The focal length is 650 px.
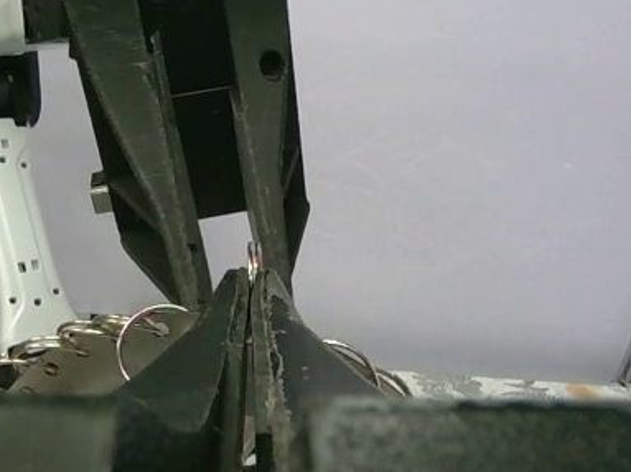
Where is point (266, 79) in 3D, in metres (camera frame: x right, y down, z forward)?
(-0.015, -0.047, 0.192)

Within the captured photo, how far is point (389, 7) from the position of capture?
725mm

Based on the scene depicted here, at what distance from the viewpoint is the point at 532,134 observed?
81.3cm

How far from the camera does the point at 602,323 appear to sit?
3.091ft

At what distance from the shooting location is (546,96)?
79.7cm

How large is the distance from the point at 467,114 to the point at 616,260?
0.308 metres

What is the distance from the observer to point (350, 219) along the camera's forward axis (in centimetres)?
82.0

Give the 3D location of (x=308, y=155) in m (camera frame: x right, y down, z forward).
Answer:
(-0.009, -0.098, 0.779)

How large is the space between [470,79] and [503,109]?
58 mm

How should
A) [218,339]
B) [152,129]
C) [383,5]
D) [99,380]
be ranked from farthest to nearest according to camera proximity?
[383,5] > [99,380] > [152,129] > [218,339]

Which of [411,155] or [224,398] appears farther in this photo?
[411,155]

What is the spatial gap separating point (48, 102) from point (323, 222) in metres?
0.358

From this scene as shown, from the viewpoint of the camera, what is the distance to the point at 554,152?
828 mm

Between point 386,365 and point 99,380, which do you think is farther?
point 386,365

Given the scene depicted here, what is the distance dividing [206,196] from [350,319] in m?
0.662

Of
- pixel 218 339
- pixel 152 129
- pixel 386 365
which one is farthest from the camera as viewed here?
pixel 386 365

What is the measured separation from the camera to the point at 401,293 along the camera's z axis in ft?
2.867

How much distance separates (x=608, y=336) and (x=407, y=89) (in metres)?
0.474

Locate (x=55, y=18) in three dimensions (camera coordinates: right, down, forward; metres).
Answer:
(-0.139, -0.116, 0.326)

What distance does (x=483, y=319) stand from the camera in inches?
35.78

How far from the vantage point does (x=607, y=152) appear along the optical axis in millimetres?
839

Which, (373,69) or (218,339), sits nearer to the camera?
(218,339)

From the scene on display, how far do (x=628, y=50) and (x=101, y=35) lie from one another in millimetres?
766
